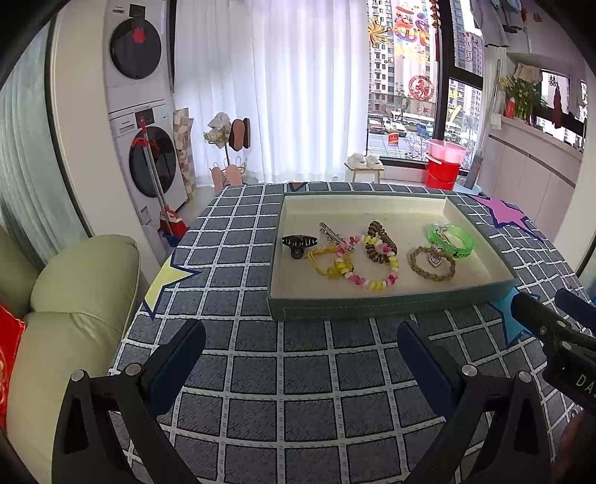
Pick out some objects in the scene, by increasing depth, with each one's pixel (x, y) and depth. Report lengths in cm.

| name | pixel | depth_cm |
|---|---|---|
| shallow rectangular box | [296, 292] | 23.2 |
| yellow hair tie | [334, 271] | 24.1 |
| colorful beaded bracelet | [342, 262] | 24.3 |
| brown braided bracelet | [375, 229] | 26.9 |
| black hair clip | [297, 243] | 27.3 |
| green bracelet | [433, 236] | 28.1 |
| white washing machine | [157, 115] | 114.1 |
| pink plastic basin | [447, 152] | 142.8 |
| red bucket | [441, 174] | 157.2 |

